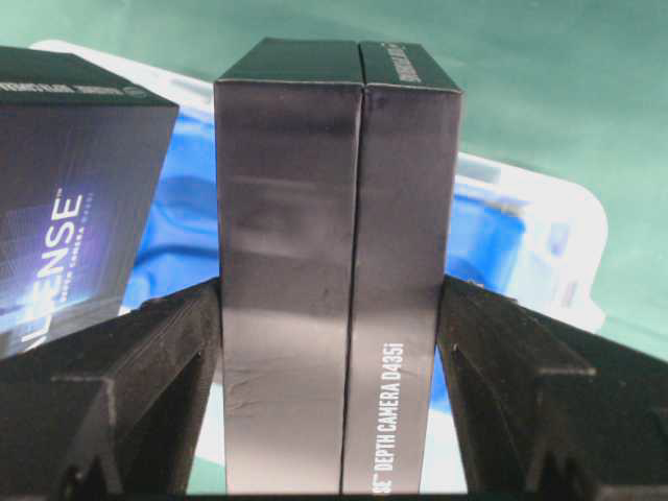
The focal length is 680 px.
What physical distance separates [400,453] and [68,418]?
0.10 m

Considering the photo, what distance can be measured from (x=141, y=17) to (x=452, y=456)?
1.307 ft

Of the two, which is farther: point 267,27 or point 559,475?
point 267,27

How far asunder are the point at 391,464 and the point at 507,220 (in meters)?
0.32

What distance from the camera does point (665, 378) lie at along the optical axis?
87mm

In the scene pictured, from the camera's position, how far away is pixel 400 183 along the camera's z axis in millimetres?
133

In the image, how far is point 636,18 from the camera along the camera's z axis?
451 millimetres

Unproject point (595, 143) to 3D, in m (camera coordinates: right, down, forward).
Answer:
(0.183, -0.080, 0.465)

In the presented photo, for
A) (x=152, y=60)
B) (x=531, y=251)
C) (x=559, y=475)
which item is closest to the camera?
(x=559, y=475)

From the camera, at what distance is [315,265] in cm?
13.9

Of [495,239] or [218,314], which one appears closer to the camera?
[218,314]

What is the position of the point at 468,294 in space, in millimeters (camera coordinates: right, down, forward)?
(26, 7, 127)

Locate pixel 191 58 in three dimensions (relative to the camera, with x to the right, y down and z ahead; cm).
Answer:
(-10.0, -14.6, 49.3)

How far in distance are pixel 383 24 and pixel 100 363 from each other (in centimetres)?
42.7

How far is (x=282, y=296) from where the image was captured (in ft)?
0.47

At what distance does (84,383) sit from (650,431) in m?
0.07

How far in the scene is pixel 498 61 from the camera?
1.540 feet

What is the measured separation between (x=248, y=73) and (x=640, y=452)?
9.2 cm

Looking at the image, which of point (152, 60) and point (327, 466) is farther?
point (152, 60)

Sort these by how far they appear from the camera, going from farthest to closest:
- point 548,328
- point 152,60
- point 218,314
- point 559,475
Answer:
1. point 152,60
2. point 218,314
3. point 548,328
4. point 559,475

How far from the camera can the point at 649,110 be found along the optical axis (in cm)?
45.6

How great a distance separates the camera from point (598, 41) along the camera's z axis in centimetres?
45.7

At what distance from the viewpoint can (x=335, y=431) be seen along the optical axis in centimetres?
15.6
